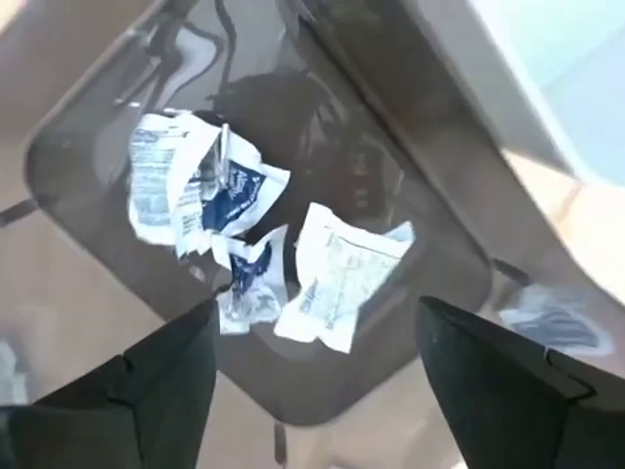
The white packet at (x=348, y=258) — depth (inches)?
5.8 inches
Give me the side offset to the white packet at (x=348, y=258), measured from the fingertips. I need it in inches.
right by 0.6 inches
